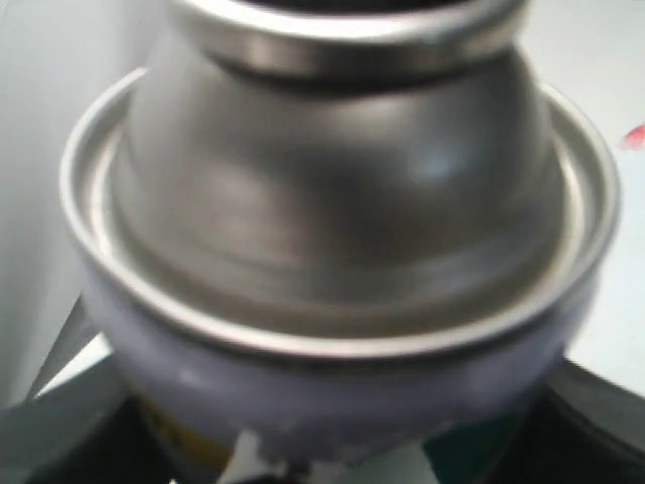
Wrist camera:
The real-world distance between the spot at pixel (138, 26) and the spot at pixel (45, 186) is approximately 24.1 centimetres.
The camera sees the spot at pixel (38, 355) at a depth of 75.9 centimetres.
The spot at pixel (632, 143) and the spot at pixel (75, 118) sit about 61.5 centimetres from each other.
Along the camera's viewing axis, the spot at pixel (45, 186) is 65.7 centimetres out.
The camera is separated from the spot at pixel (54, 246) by 69.9 centimetres.
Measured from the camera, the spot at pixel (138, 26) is 64.9 centimetres away.
